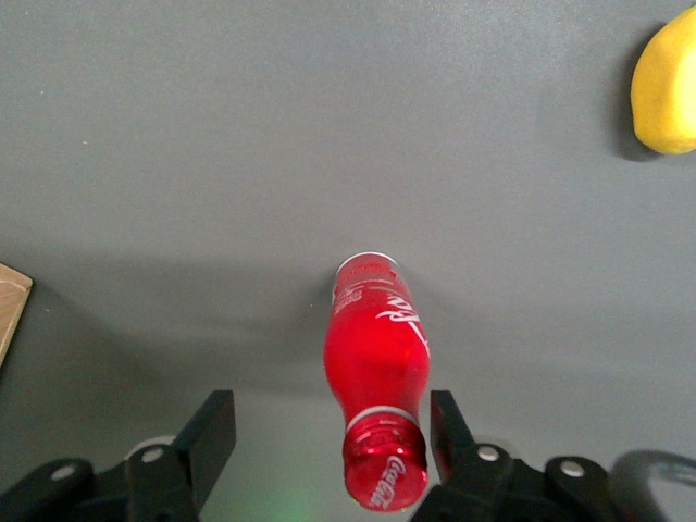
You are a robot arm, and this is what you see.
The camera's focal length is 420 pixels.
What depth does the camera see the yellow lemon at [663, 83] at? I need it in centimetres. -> 24.7 centimeters
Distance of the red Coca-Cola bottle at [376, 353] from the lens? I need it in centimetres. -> 18.4 centimeters
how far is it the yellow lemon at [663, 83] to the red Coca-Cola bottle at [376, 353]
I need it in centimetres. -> 23.6 centimeters
